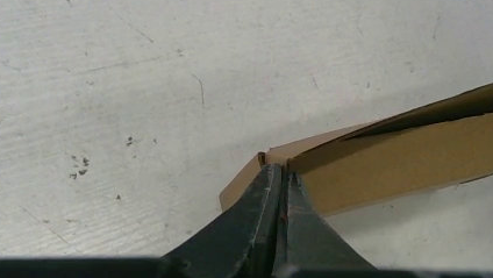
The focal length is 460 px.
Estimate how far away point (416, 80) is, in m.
0.300
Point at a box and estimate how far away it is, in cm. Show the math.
Position in the image: (480, 133)
Endpoints: (382, 120), (403, 194)
Span in pixels = sqrt((403 - 382)^2 + (194 - 120)^2) = 77 px
True span: about 3.0 cm
Depth = focal length * true span / span in pixels = 460 * 3.0 / 77 = 17.9 cm
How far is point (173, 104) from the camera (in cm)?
24.2
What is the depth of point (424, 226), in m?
0.264
